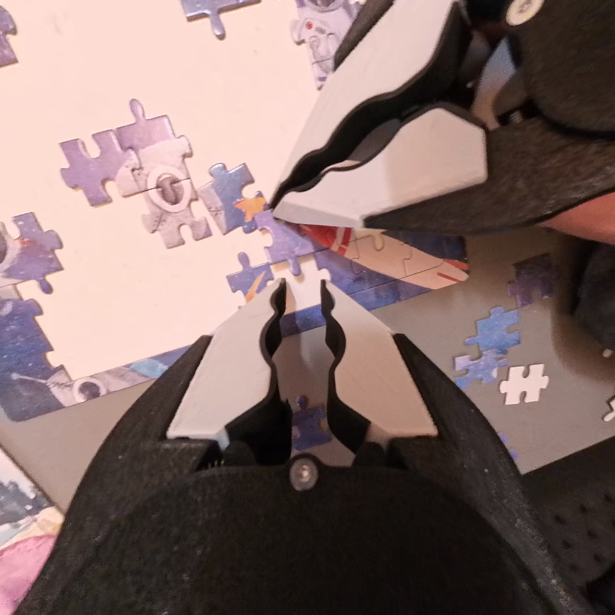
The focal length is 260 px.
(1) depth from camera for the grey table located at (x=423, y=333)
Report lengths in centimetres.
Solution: 17.8 cm
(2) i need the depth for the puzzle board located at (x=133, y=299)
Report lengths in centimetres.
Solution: 15.2 cm
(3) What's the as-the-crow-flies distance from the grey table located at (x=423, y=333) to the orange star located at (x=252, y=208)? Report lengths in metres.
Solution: 0.138 m
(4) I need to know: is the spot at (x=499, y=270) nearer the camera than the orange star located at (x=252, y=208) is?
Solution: No
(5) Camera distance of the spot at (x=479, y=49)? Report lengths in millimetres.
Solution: 82 mm
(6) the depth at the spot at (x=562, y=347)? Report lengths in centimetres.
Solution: 19.4 cm
